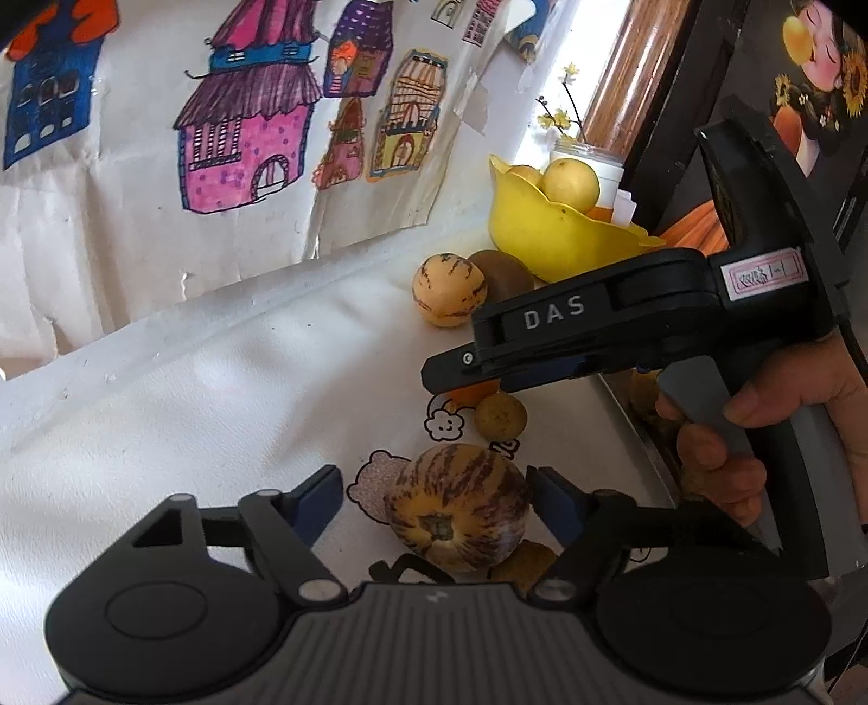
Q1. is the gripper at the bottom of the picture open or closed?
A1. it's open, with its two jaws apart.

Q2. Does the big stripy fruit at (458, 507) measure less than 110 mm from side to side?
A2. yes

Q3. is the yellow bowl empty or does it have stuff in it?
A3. it has stuff in it, including round yellowish fruit.

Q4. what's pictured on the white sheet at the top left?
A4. colourful drawings of houses or castles

